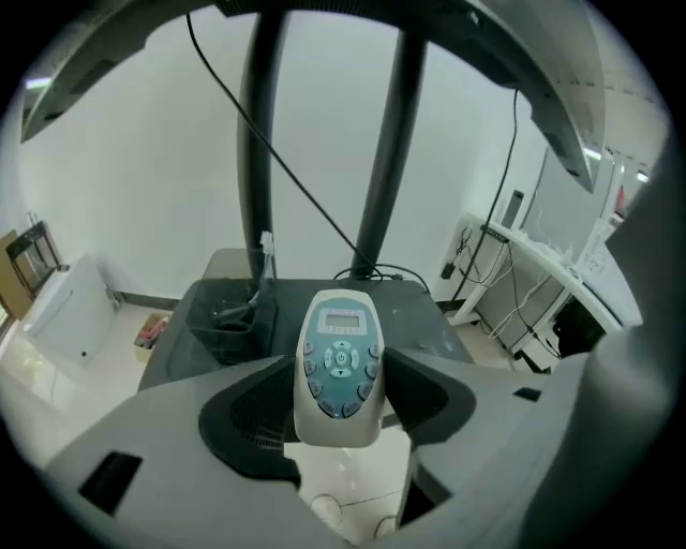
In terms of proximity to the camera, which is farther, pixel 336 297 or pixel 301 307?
pixel 301 307

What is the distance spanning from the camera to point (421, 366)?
7.6 centimetres

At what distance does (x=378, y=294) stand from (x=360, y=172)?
47.5 centimetres

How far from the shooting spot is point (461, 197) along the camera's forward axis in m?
0.652

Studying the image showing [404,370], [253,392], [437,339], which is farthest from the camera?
[437,339]

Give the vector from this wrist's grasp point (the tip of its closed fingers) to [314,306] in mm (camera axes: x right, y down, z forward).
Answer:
(-30, -26, 16)

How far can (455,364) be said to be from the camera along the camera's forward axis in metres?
0.071

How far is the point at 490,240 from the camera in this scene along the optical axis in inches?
28.62

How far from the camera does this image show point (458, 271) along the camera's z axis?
0.939 m

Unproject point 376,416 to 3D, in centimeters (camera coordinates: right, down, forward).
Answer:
(2.3, 9.8, 8.7)

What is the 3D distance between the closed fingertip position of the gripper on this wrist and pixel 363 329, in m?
0.014

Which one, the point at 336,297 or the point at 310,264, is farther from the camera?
the point at 310,264

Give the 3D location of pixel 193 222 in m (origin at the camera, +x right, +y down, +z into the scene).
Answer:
(-0.623, -0.209, 0.523)

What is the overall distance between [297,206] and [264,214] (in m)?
0.364

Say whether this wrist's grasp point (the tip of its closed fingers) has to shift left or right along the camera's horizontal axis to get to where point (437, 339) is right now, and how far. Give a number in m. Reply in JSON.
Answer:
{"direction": "right", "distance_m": 0.146}

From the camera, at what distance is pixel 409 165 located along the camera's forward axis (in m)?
0.550

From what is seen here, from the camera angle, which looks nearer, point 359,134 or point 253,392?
point 253,392

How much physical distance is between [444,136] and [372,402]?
2.813ft

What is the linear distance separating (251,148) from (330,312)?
0.817ft

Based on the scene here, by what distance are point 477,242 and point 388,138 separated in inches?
35.52

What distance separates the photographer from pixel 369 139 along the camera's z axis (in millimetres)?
473

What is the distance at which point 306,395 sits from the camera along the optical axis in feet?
0.302

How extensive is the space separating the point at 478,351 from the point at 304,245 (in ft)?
4.273

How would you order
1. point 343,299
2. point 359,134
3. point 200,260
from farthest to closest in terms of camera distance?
point 200,260 > point 359,134 > point 343,299

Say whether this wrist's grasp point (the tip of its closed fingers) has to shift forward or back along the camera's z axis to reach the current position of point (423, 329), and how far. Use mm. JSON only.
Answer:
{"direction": "forward", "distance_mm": 133}

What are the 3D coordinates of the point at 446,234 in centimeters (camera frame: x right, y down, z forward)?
(55.5, -20.2, 76.4)

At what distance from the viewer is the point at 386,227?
0.939 ft
